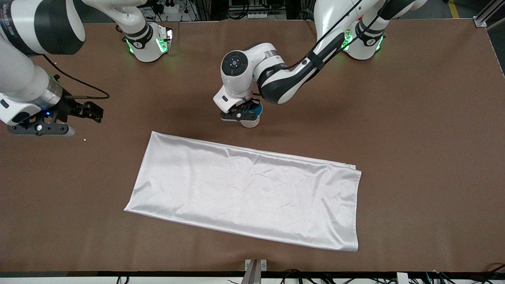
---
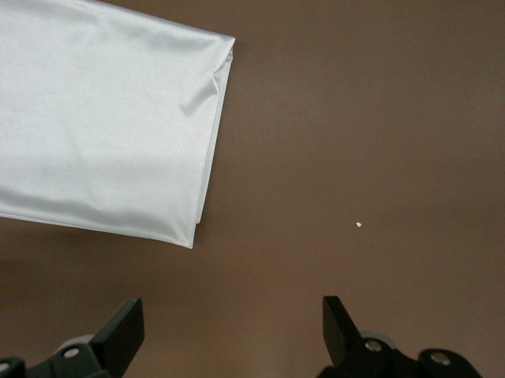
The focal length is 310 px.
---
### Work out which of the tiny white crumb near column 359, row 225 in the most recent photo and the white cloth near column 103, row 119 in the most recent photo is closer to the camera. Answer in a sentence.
The tiny white crumb near column 359, row 225 in the most recent photo and the white cloth near column 103, row 119 in the most recent photo differ in depth, and the closer of them is the white cloth.

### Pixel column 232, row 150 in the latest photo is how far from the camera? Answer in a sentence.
The z-distance from the camera to pixel column 232, row 150 in the latest photo is 515 mm.

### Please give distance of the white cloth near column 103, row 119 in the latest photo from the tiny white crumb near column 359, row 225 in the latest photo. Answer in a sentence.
The tiny white crumb near column 359, row 225 in the latest photo lies at a distance from the white cloth near column 103, row 119 in the latest photo of about 478 mm.

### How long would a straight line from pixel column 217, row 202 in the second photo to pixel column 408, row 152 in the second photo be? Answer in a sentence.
The vector from pixel column 217, row 202 in the second photo to pixel column 408, row 152 in the second photo has a length of 359 mm.

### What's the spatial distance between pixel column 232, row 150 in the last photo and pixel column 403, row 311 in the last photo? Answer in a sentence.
The segment joining pixel column 232, row 150 in the last photo and pixel column 403, row 311 in the last photo has a length of 479 mm.

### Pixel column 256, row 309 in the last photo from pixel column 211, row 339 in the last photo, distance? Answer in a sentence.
The distance from pixel column 256, row 309 in the last photo to pixel column 211, row 339 in the last photo is 101 mm.

